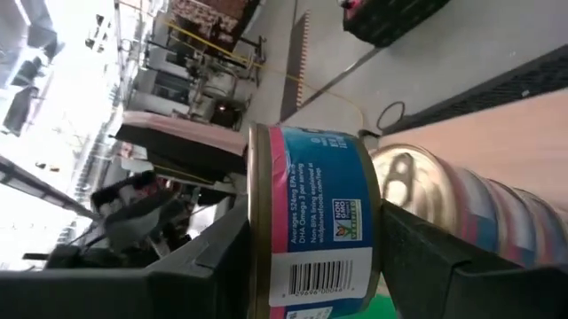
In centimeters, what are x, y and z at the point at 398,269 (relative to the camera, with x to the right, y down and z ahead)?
(3.2, 3.2, 8.4)

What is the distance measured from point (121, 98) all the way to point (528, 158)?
18.105 feet

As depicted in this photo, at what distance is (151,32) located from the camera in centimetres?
480.1

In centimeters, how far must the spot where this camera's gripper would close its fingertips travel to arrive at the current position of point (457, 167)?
9.4

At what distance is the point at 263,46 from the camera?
5.235 metres

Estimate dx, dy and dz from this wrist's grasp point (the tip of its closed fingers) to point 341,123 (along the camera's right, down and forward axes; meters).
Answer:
(0.428, -0.335, 2.282)

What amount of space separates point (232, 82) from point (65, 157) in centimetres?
291.3

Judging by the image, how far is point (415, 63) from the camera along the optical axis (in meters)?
1.786

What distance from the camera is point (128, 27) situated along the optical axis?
4.677 metres

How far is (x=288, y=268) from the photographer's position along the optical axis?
88mm

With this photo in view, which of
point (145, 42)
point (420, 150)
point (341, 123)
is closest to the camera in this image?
point (420, 150)

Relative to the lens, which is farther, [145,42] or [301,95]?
[145,42]

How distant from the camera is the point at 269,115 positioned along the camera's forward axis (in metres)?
4.098

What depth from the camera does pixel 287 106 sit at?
3590 mm

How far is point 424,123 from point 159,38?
5.158m

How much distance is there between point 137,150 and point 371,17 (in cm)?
375.9

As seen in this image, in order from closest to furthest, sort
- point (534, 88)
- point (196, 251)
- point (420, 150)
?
point (196, 251) → point (420, 150) → point (534, 88)

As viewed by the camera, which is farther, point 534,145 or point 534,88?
point 534,88

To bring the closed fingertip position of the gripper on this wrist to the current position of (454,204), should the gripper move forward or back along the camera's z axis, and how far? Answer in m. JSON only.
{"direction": "forward", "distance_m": 0.022}

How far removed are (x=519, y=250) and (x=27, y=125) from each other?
4.435m

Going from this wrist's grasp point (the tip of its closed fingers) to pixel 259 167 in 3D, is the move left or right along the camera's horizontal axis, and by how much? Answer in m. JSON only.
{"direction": "left", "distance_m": 0.020}

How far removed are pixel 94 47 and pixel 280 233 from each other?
527.3 centimetres

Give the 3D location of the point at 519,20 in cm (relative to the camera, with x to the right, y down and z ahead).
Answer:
(103.9, -63.5, 128.1)

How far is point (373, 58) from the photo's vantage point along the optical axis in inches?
86.77

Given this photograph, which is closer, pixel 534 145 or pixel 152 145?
pixel 534 145

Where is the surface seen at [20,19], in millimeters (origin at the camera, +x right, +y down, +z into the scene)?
(-2863, -1528, 3059)

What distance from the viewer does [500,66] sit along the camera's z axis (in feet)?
4.268
